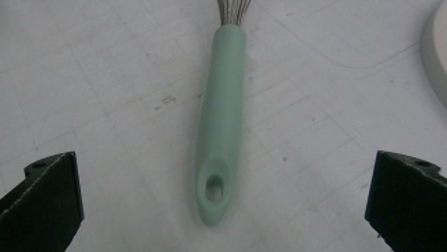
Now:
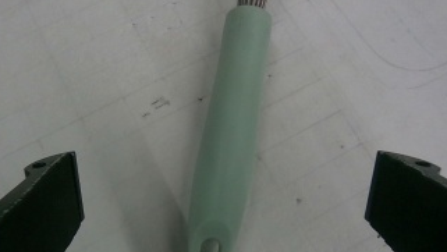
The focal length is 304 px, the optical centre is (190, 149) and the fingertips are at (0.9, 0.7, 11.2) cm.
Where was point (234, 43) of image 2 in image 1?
[220, 47]
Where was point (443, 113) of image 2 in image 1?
[387, 93]
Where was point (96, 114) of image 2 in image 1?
[119, 110]
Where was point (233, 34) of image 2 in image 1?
[219, 42]
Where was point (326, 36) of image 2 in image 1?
[289, 52]
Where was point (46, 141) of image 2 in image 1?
[79, 131]
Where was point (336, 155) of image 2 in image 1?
[310, 125]
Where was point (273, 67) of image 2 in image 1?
[252, 72]
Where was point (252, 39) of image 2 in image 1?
[233, 43]
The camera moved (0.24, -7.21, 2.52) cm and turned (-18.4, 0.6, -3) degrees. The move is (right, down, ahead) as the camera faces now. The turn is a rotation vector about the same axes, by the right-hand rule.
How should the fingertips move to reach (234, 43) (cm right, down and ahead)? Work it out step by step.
Same point in image 1: (220, 47)
Lens distortion: small
With the camera's turn undone = (220, 47) rotated by (18.4, -0.6, 3) degrees = (231, -77)
Shift in y = -77 - 43 = -120 px
Pixels from centre = -77 - 149 = -226 px
Depth = (focal length · move down - pixels from centre · move ahead) / shift = (304 · (-7.21) - (-226) · 2.52) / (-120) = (-2191.84 - (-569.52)) / (-120) = -1622.32 / (-120) = 13.5 cm
Right of the camera = (x - centre x) · depth / focal length = (234 - 190) · 13.5 / 304 = 2.0 cm
Down from the camera = (y - centre y) · depth / focal length = (43 - 149) · 13.5 / 304 = -4.7 cm
Offset = (right, down, depth) - fingertips = (2.0, -4.7, 13.5) - (0.9, 0.7, 11.2) = (1.1, -5.4, 2.3) cm
Between the fingers? no
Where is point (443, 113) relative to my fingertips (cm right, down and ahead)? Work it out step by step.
Same point in image 1: (387, 93)
Lens distortion: small
With the camera's turn undone = (387, 93) rotated by (18.4, -0.6, 3) degrees = (411, -5)
Shift in y = -5 - 113 = -118 px
Pixels from centre = -5 - 149 = -154 px
Depth = (focal length · move down - pixels from centre · move ahead) / shift = (304 · (-7.21) - (-154) · 2.52) / (-118) = (-2191.84 - (-388.08)) / (-118) = -1803.76 / (-118) = 15.3 cm
Right of the camera ≈ 12.9 cm
Down from the camera ≈ -1.9 cm
Offset = (right, down, depth) - fingertips = (12.9, -1.9, 15.3) - (0.9, 0.7, 11.2) = (12.0, -2.6, 4.1) cm
Between the fingers? no
